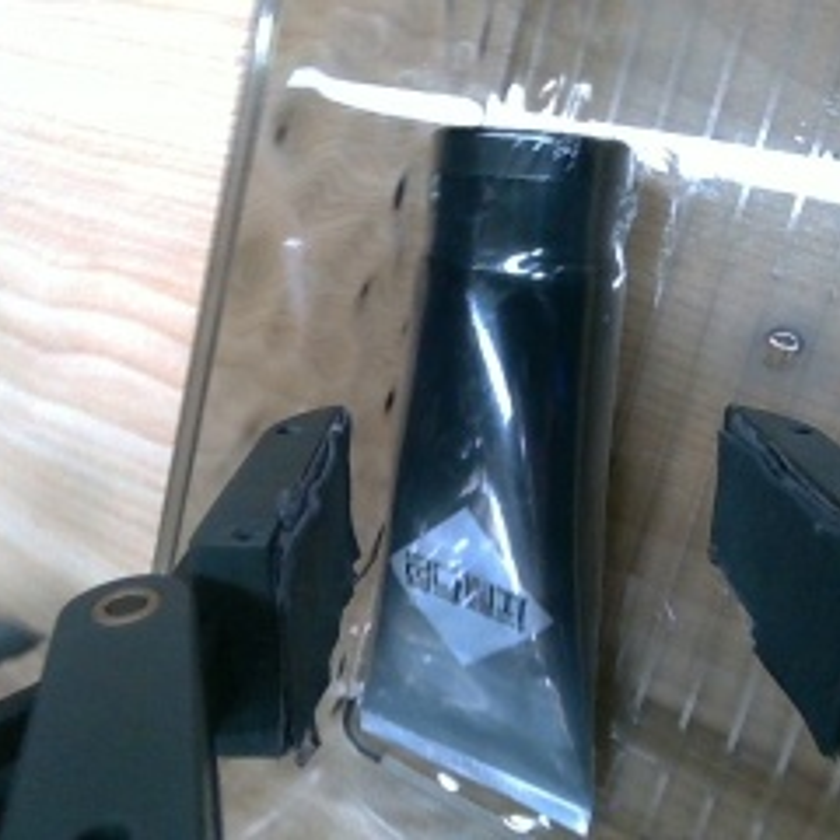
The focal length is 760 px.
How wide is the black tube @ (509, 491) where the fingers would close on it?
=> Approx. 4.0 cm
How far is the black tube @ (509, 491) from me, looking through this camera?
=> Approx. 14.7 cm
